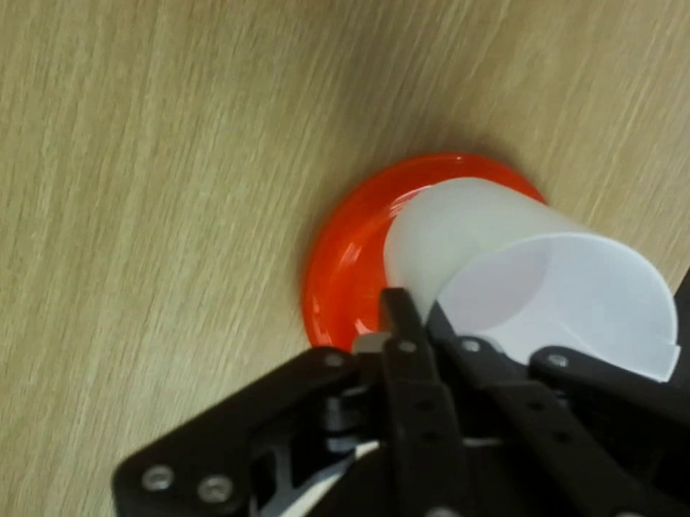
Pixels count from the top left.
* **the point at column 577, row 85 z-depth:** 25.7 centimetres
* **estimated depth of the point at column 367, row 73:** 23.2 centimetres
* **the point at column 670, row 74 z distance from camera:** 26.6 centimetres
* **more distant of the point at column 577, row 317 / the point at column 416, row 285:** the point at column 577, row 317
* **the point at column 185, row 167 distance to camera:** 22.5 centimetres
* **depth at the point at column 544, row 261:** 20.6 centimetres
